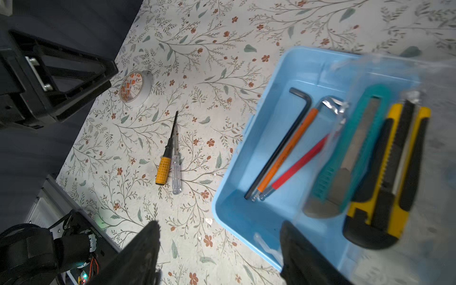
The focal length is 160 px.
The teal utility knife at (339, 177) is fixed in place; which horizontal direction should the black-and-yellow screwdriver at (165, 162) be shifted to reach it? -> right
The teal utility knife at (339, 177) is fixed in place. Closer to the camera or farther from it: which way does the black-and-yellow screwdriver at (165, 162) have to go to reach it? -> closer
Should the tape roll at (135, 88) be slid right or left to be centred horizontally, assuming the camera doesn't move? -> right
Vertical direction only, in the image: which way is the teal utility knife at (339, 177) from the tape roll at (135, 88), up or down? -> down
